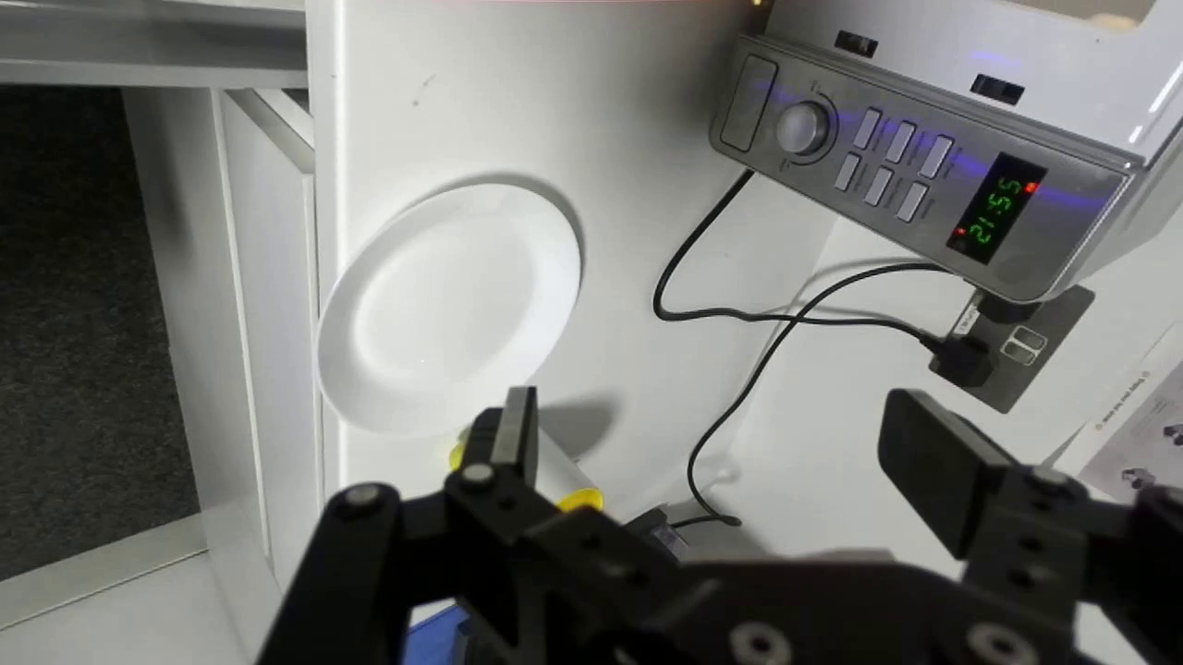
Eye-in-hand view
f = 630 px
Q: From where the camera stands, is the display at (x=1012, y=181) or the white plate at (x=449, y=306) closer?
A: The display, it seems.
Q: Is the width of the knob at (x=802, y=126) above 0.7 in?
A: Yes.
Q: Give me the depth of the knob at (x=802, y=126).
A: Roughly 39.8 cm.
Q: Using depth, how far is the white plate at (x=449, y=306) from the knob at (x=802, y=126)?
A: They're about 25.4 cm apart.
